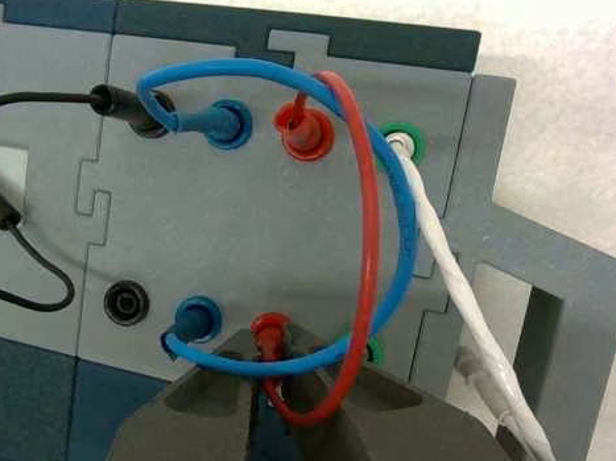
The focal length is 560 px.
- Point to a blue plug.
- (195, 318)
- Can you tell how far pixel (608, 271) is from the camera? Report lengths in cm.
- 14.8 cm
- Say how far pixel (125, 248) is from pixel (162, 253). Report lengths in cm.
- 1.2 cm
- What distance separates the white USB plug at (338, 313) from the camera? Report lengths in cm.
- not in the image
